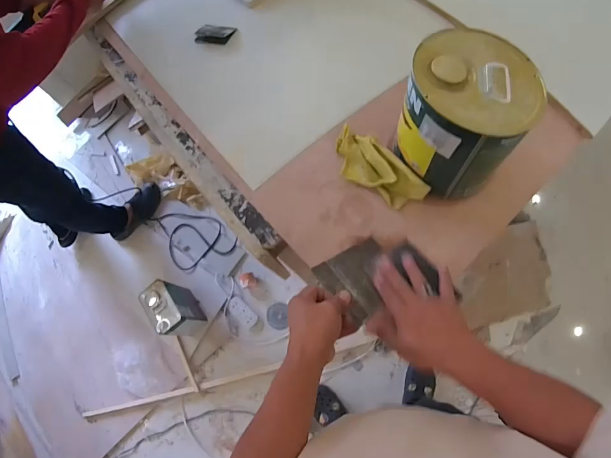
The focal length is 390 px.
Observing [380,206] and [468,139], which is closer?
[468,139]

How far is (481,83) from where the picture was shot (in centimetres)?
39.5

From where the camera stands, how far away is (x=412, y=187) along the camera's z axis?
54.8 centimetres

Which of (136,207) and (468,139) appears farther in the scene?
(136,207)

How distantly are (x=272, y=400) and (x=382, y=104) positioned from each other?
1.544 feet

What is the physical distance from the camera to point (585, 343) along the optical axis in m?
1.271

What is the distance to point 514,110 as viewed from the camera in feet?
1.250

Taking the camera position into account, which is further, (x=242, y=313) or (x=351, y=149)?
(x=242, y=313)

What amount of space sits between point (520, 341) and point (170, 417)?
1353 mm

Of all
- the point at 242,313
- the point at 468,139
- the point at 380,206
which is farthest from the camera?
the point at 242,313

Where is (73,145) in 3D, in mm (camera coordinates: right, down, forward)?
(-1179, -451, 1681)

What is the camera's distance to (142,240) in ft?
4.849

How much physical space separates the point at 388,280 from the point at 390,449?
0.824 feet

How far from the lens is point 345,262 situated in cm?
55.0

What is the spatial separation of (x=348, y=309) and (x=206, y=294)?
94.8cm

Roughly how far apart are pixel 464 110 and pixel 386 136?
0.220 meters

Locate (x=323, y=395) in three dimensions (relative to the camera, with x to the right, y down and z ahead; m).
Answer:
(0.048, 0.558, 1.229)

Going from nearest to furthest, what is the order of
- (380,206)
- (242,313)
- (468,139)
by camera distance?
(468,139) < (380,206) < (242,313)

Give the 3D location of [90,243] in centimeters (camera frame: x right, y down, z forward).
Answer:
(-92.7, 2.8, 149.0)

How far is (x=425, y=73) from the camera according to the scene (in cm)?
40.3

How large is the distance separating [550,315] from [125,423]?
5.615 feet

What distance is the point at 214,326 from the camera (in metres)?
1.352

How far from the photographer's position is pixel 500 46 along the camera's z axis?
1.327 feet
